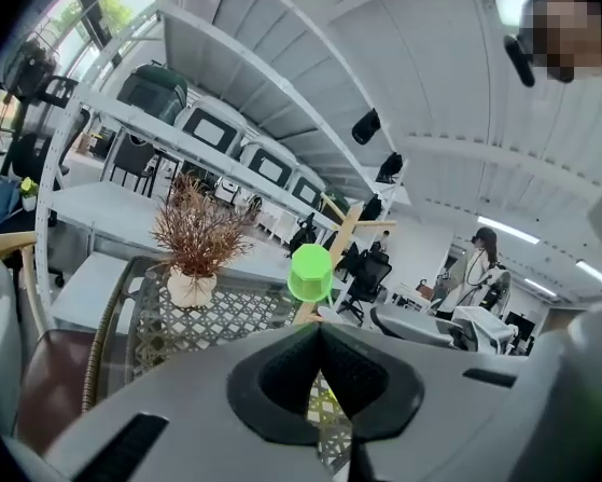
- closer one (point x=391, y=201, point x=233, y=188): point x=391, y=201
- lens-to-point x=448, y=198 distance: 2.5 metres
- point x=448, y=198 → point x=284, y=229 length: 3.8 metres
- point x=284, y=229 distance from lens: 4.0 metres
